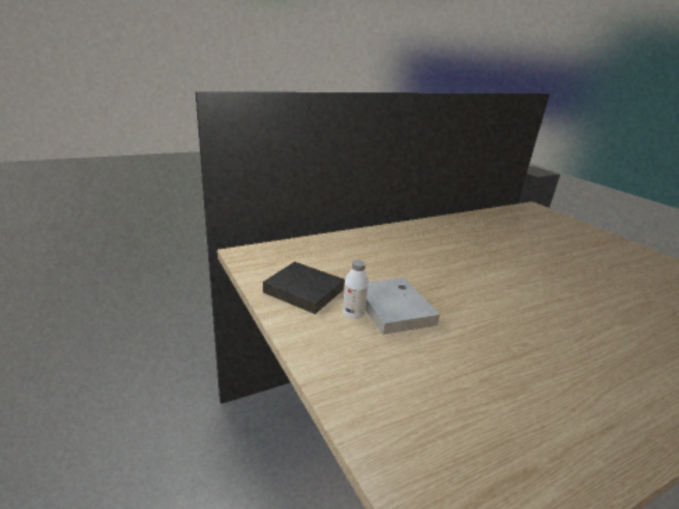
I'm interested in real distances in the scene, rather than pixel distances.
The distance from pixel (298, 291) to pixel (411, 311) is 269 mm.
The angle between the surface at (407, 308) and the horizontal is 0 degrees.
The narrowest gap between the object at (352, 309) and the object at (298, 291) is 41 mm.
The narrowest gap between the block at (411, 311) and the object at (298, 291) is 29 mm.
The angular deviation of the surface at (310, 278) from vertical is 90 degrees.
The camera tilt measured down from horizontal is 27 degrees.
